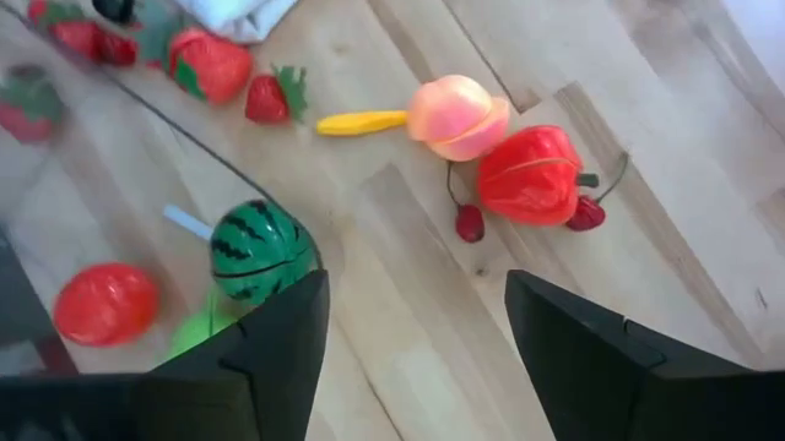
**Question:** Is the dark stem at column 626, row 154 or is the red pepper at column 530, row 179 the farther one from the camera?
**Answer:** The dark stem sits farther back.

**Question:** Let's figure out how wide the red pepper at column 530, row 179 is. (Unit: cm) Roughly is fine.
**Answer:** The red pepper at column 530, row 179: about 6cm.

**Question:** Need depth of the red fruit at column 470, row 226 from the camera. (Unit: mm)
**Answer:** Maybe 252mm.

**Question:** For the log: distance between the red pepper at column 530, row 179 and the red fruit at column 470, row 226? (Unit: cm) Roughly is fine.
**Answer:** Best guess: 5cm.

